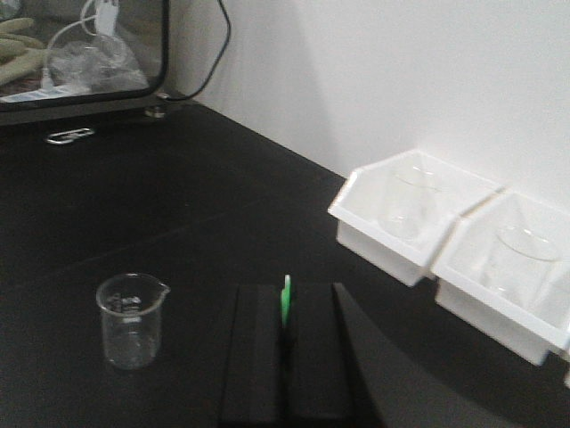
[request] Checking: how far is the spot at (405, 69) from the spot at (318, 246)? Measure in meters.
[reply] 0.346 m
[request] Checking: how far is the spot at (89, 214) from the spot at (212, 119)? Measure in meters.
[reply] 0.501 m
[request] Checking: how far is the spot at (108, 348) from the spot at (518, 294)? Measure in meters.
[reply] 0.457 m
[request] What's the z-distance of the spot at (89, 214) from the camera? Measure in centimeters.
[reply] 63.3 cm
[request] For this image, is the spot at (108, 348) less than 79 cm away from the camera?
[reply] yes
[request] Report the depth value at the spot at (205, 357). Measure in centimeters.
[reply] 8.9 cm
